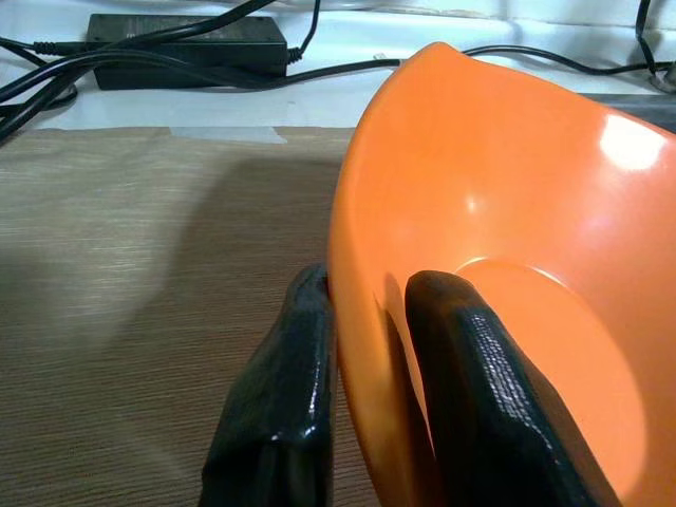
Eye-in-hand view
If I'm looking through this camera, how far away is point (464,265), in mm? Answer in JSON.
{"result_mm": 169}
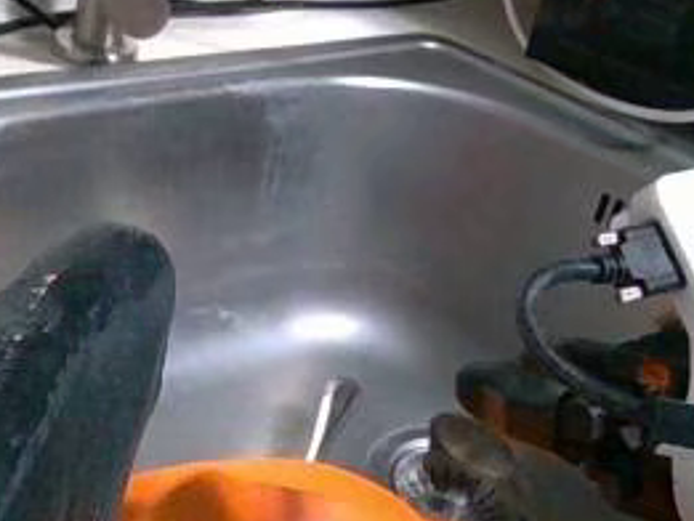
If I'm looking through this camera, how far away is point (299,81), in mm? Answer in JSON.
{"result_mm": 630}
